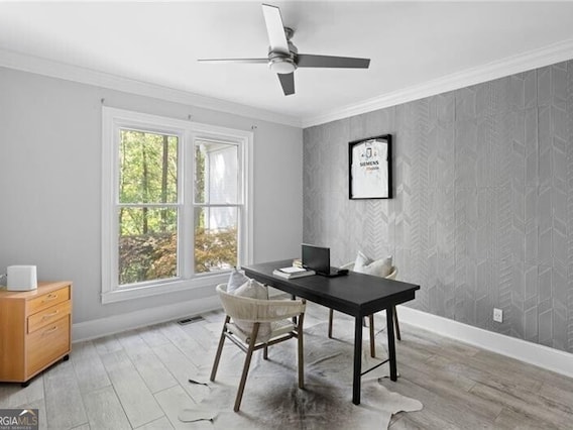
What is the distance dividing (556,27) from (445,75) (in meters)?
0.97

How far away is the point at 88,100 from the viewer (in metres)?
3.30

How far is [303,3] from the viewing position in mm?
2097

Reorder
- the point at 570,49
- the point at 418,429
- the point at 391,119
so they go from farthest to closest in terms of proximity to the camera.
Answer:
the point at 391,119
the point at 570,49
the point at 418,429

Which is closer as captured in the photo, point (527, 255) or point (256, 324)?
point (256, 324)

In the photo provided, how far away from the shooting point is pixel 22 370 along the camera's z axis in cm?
244

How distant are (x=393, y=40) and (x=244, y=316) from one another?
2364mm

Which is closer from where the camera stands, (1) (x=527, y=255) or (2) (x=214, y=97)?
(1) (x=527, y=255)

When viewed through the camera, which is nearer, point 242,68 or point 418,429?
point 418,429

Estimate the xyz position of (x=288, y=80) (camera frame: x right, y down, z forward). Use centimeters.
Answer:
(2, -106, 258)

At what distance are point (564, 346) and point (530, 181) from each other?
1378 millimetres

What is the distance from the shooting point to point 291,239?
496cm

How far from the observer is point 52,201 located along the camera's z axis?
123 inches

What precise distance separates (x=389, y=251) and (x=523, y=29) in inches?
94.8

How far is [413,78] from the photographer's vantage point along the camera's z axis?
3.30 meters

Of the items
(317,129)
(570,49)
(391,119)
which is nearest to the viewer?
(570,49)

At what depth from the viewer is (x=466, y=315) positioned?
317 cm

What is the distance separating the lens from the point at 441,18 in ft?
7.34

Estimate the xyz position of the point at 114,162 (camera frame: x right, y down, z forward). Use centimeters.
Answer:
(-180, -55, 349)

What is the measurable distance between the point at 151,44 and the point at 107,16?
0.42 metres

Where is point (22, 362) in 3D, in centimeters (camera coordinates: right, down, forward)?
(-191, 107, 245)

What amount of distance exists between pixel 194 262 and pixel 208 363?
1.56 metres

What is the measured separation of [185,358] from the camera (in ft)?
9.37
